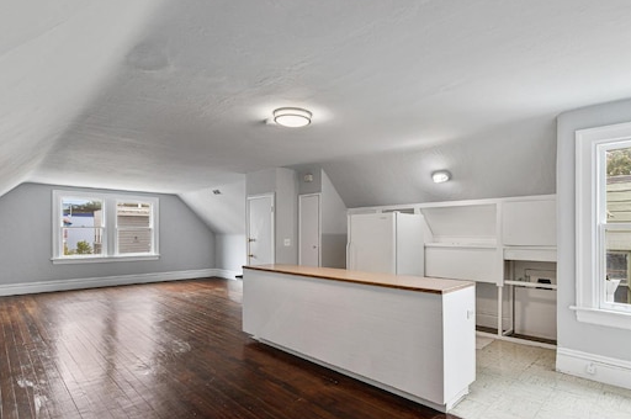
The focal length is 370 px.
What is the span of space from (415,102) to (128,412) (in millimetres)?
3063

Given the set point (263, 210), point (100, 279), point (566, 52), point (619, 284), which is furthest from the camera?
point (100, 279)

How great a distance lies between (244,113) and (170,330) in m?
2.91

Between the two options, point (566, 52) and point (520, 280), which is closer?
point (566, 52)

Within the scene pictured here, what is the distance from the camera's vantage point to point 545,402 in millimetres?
2501

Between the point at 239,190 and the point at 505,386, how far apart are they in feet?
18.8

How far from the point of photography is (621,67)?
2214 millimetres

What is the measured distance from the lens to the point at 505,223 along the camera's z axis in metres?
4.16

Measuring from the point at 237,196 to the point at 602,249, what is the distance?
20.3 ft

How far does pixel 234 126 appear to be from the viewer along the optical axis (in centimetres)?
364

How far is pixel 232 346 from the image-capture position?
3.89m

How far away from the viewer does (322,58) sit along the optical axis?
2.21 metres

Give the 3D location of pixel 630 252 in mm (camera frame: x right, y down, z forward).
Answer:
(2615, 354, 2899)

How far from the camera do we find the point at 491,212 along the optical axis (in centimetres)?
459

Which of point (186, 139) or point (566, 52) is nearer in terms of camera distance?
point (566, 52)

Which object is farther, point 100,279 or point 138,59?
point 100,279

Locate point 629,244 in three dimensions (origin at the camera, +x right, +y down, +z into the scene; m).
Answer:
(2.60, 0.29, 2.90)

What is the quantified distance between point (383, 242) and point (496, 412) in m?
2.43

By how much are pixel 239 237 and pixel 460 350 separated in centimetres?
728

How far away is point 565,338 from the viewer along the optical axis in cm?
303

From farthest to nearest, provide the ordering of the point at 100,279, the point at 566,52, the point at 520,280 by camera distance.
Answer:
the point at 100,279
the point at 520,280
the point at 566,52

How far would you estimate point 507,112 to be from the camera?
3.08 metres

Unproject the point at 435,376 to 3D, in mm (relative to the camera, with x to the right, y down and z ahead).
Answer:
(815, 1132, 2386)
